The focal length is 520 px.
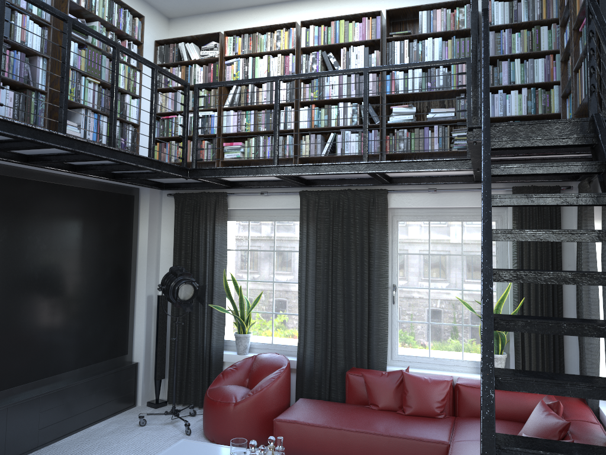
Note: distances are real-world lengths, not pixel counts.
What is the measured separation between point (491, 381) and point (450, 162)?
3157 mm

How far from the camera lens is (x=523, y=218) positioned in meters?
4.78

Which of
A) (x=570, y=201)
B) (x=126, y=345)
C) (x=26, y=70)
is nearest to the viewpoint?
(x=570, y=201)

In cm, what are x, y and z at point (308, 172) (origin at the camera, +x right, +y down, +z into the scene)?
(4, -30, 466)

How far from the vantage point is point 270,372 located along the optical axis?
5044mm

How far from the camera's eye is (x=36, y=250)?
4638mm

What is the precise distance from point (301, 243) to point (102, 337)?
7.44 feet

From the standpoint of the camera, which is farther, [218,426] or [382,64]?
[382,64]

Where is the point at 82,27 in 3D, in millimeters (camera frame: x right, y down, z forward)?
(-1574, -1276, 3745)

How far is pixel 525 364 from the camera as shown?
4670mm

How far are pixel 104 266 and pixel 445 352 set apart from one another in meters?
3.58

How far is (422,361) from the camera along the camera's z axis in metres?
5.21

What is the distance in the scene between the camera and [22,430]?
4.39 meters

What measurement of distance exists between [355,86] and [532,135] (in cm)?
256

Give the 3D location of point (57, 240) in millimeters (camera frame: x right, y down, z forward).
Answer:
(-2276, 318, 4854)

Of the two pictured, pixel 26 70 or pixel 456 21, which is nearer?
pixel 26 70

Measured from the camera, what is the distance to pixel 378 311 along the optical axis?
516 centimetres

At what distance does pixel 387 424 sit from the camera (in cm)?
425

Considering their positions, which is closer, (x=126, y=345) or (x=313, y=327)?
(x=313, y=327)

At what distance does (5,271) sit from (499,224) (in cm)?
443

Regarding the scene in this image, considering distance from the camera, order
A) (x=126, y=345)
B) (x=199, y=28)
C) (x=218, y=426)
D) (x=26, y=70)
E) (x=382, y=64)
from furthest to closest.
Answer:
(x=199, y=28)
(x=126, y=345)
(x=382, y=64)
(x=218, y=426)
(x=26, y=70)

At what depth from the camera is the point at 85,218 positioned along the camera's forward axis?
5198 mm

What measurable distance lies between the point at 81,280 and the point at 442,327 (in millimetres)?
3585
